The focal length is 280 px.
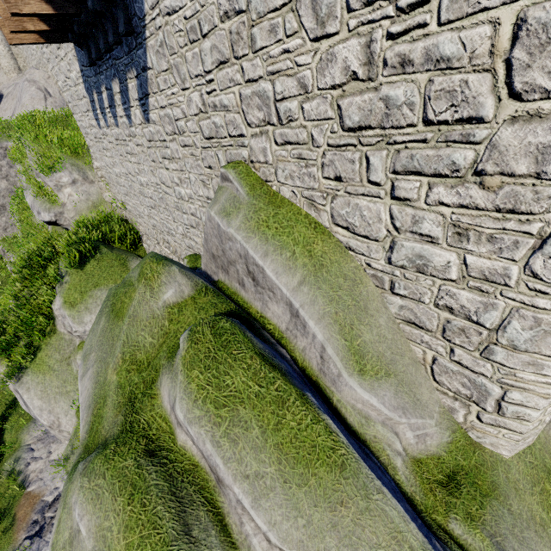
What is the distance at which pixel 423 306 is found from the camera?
12.0ft

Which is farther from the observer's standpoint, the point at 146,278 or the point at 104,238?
the point at 104,238

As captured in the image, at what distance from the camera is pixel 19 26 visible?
6.71m

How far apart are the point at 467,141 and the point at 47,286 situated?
15916 mm

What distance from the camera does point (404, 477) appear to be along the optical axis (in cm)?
377

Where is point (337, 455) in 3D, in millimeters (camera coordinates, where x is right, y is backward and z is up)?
(620, -2736, -1791)

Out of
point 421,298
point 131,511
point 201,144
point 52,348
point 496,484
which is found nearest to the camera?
point 131,511

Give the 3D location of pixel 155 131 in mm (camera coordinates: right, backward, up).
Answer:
(-3239, -7430, 3889)

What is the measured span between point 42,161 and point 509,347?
21629mm

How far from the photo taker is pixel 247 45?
12.5ft

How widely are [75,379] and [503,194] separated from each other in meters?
14.7

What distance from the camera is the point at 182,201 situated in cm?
833

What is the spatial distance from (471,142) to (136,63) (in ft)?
24.3

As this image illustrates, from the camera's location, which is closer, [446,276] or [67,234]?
[446,276]

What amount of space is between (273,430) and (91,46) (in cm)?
1047

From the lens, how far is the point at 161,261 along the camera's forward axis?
4.64m

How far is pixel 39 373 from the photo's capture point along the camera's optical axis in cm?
1143

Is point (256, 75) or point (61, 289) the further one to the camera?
point (61, 289)

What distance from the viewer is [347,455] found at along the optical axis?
9.09 ft

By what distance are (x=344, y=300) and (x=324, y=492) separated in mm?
2272

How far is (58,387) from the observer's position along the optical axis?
11.4 m

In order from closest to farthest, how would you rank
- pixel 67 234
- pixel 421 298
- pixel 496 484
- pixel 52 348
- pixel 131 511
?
pixel 131 511 < pixel 421 298 < pixel 496 484 < pixel 52 348 < pixel 67 234

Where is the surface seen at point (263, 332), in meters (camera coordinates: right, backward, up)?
(-0.19, -4.28, -0.89)
